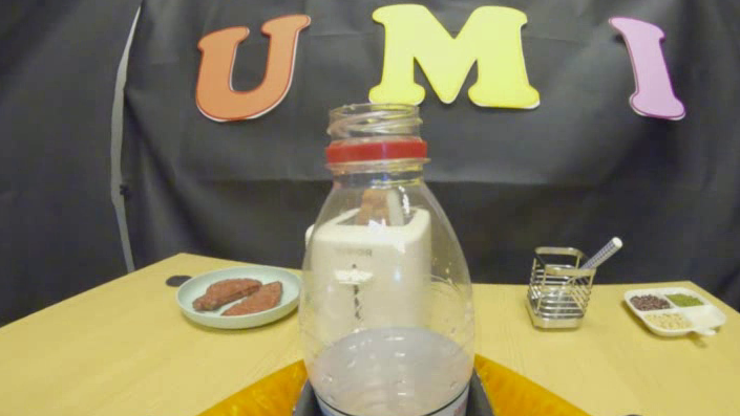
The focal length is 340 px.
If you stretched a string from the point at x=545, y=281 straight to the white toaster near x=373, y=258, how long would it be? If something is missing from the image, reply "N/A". Approximately 40.3 cm.
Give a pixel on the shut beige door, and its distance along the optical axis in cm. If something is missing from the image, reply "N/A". N/A
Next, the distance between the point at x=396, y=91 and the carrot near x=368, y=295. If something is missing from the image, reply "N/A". N/A
